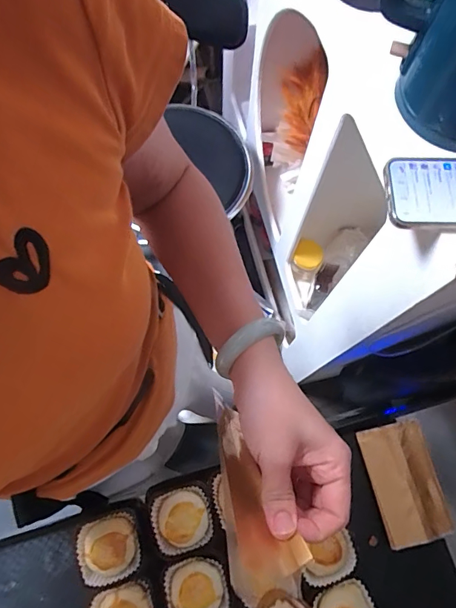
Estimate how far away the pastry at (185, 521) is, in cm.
48.0
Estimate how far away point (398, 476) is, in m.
0.514
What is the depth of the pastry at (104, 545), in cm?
47.9
